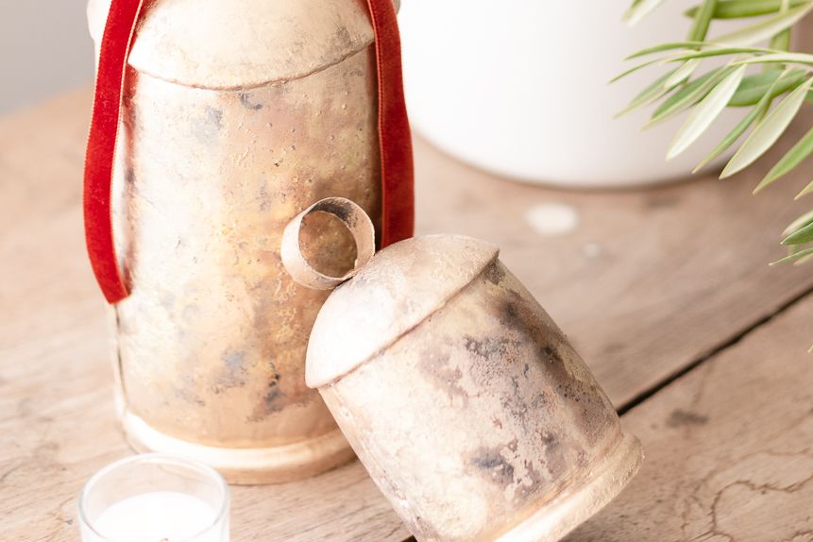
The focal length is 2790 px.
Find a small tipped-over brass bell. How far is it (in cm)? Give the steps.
Pixel: (463, 398)
Opposite edges: (316, 205), (561, 538)
Size in the image = sqrt((561 - 316)^2 + (538 - 205)^2) = 413 px
Real size ≈ 14.8 cm
Distance = focal length * real size / size in the image = 2790 * 14.8 / 413 = 100.0 cm
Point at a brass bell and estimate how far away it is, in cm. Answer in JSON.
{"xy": [236, 171], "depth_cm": 103.4}
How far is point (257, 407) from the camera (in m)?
1.072
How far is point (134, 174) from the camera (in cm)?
104.4
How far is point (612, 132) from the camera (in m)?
1.267
